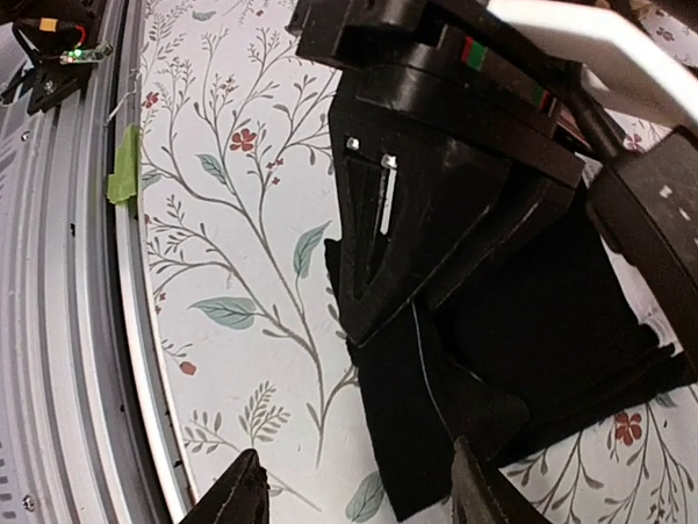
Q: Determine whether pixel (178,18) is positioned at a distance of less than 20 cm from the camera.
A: no
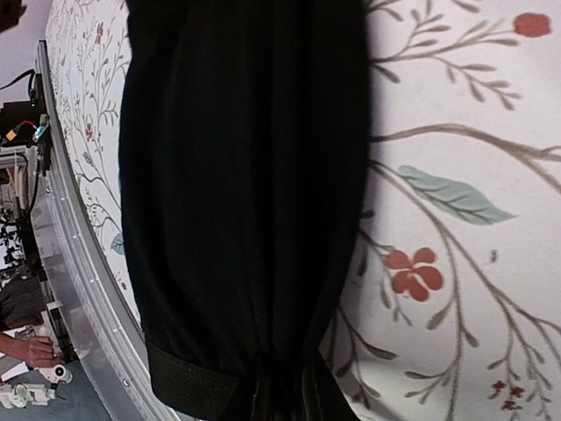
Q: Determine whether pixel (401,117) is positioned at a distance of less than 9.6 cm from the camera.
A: yes
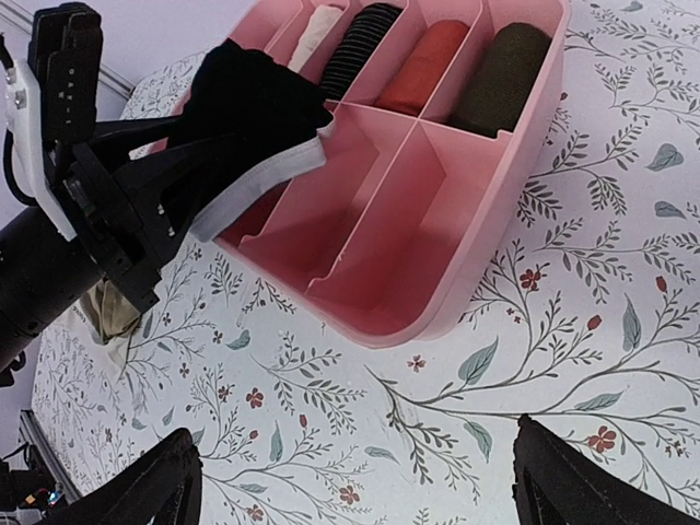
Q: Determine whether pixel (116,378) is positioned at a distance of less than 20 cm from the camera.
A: no
